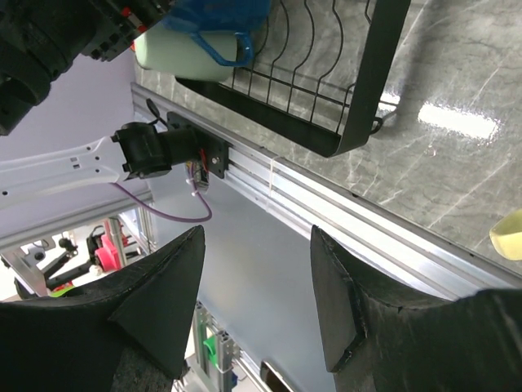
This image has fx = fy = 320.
The remaining forward travel before the fingers are even with the blue cup is 26 centimeters.
To line the gripper up with the blue cup, it needs to move 7 centimeters to the left.
